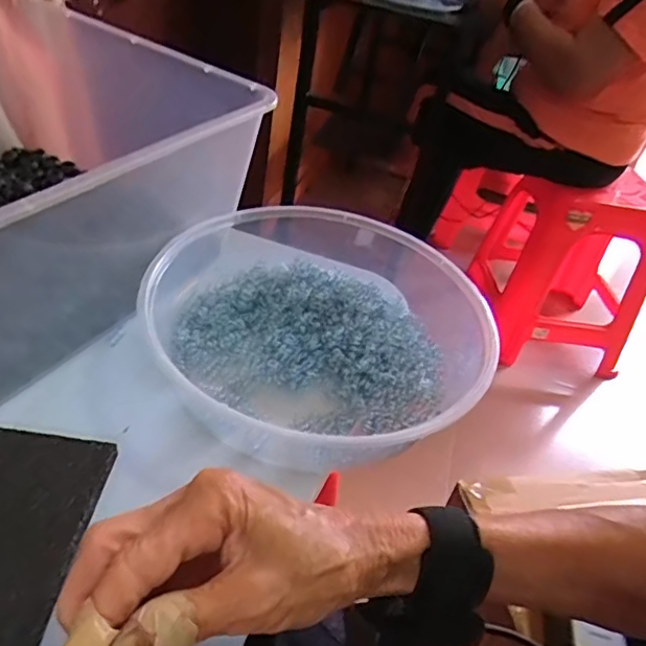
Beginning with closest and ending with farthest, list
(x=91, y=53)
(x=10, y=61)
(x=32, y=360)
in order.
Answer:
1. (x=32, y=360)
2. (x=10, y=61)
3. (x=91, y=53)

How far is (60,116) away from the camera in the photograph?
1.951ft

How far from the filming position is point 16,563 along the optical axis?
0.938 ft

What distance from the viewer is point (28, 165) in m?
0.561

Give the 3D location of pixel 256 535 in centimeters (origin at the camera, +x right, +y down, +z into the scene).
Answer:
(-2.7, 8.7, 24.1)

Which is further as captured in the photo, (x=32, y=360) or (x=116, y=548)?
(x=32, y=360)

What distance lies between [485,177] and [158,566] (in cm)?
243.0

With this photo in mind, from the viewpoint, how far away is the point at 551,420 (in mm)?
1714

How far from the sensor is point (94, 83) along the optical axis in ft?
2.073

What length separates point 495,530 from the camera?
281 millimetres

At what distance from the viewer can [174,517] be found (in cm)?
23.8

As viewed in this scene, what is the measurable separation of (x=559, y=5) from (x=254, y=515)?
57.48 inches

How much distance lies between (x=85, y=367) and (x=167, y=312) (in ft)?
0.225

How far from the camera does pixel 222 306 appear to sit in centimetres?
44.6

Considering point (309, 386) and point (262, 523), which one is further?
point (309, 386)

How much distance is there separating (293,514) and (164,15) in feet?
4.003

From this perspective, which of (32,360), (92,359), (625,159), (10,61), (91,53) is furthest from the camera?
(625,159)

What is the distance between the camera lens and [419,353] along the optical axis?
1.431 feet

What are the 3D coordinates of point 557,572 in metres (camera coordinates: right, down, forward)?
(0.113, 0.120, 0.283)

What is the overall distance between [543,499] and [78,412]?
0.540 meters

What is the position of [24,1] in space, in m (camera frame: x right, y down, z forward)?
(-0.267, -0.287, 0.529)

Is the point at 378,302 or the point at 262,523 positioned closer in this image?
the point at 262,523

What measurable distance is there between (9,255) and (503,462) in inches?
66.49
